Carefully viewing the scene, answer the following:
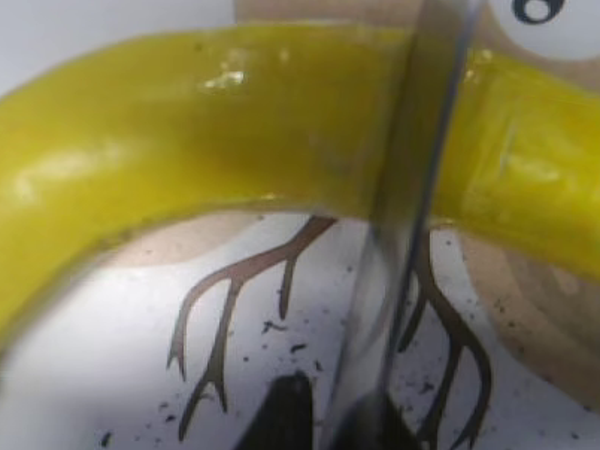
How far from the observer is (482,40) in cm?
14.8

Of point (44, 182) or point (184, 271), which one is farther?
point (184, 271)

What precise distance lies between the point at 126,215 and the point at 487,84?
61 millimetres

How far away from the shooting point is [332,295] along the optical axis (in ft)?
0.483

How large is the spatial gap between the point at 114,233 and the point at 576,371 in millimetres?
98

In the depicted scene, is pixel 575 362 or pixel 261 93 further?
pixel 575 362

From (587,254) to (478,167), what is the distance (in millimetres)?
26

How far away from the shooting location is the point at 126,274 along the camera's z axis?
145 millimetres

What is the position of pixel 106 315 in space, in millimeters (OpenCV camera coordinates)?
(-38, 18, 145)

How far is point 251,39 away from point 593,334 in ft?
0.308

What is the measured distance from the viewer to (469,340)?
15.0cm

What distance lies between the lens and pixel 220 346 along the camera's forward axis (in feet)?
0.481

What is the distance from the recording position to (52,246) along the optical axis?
0.116 meters

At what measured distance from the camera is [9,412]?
0.476ft

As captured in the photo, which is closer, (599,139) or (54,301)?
(599,139)

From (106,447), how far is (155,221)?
5.5 cm

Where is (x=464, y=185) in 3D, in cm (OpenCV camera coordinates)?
(2.7, -0.6, 11.9)

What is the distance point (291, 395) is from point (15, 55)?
3.40 inches

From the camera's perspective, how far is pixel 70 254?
118 mm

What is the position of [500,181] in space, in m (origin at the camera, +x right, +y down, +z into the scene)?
(0.033, -0.007, 0.119)

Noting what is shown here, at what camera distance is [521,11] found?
0.148m
